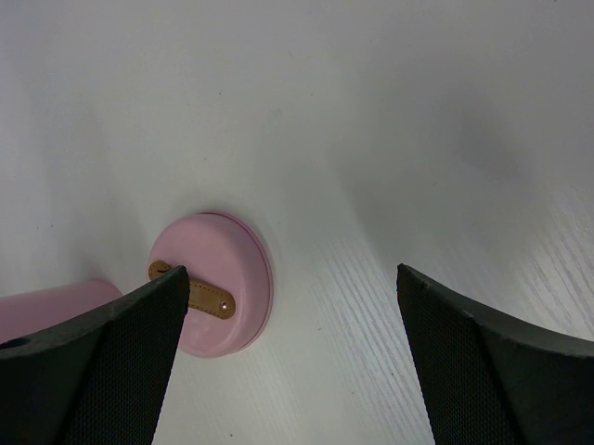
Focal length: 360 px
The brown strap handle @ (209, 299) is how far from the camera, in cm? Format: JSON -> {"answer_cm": 24.2}
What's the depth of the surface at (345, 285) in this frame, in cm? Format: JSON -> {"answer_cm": 22.4}
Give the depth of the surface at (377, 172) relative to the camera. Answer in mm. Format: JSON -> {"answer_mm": 212}
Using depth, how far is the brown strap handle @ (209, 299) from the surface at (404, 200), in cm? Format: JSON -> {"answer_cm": 14.0}
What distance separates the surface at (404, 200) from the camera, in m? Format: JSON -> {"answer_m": 0.205}
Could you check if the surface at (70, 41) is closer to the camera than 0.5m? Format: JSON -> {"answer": true}
